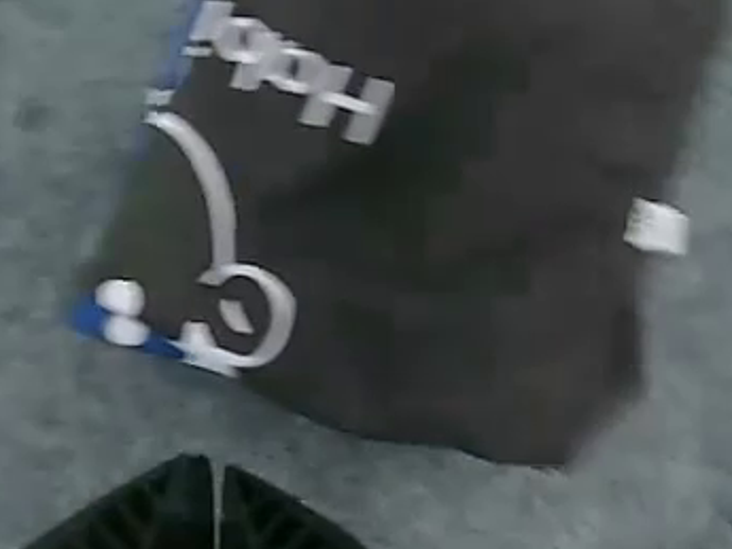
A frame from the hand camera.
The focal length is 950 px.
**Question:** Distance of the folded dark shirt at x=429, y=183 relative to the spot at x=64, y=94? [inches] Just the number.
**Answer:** 4.4

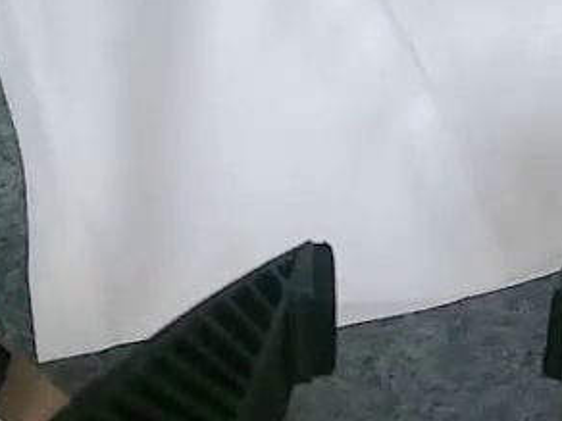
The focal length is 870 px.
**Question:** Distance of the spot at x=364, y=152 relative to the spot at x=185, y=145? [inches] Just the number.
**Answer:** 1.6

